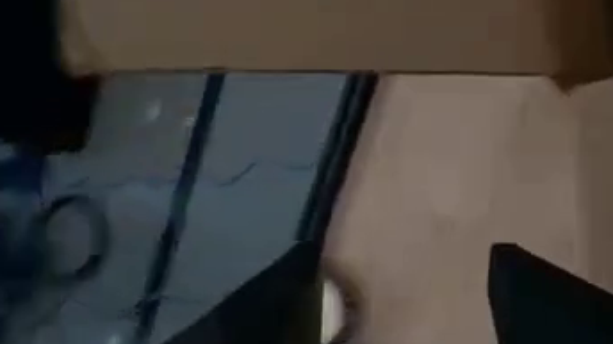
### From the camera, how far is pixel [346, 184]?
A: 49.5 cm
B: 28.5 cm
A

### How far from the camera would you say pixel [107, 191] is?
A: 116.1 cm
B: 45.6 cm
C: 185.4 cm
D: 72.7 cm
C

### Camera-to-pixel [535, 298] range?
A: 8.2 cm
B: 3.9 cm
A

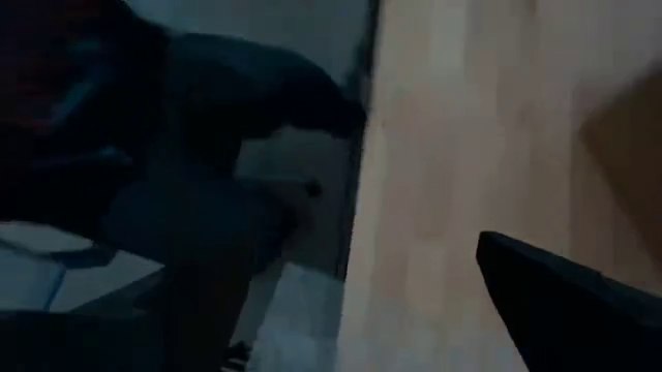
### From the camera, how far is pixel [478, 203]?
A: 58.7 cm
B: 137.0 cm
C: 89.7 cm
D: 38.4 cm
D

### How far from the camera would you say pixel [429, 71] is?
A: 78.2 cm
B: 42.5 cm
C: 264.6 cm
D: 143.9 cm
B

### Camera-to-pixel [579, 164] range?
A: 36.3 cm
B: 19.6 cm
A

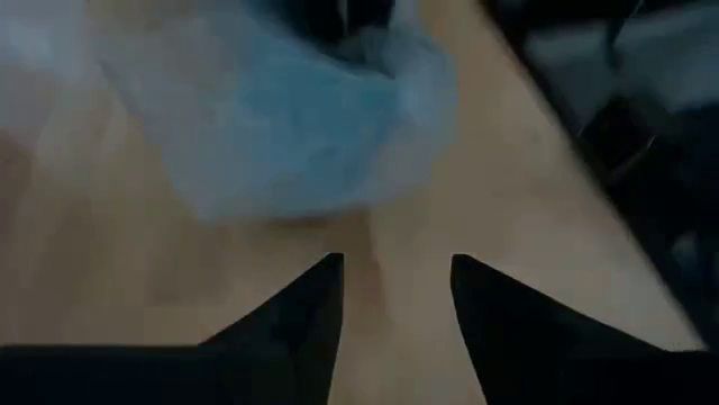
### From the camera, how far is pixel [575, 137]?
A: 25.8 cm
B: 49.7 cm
A

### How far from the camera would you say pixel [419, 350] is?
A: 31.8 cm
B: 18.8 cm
B

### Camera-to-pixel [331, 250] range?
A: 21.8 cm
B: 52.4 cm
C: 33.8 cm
A

